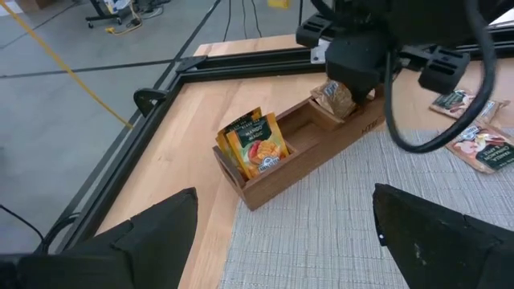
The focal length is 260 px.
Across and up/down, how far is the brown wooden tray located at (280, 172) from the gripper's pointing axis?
right by 1.5cm, down by 8.3cm
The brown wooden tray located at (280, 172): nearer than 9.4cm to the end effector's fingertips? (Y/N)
N
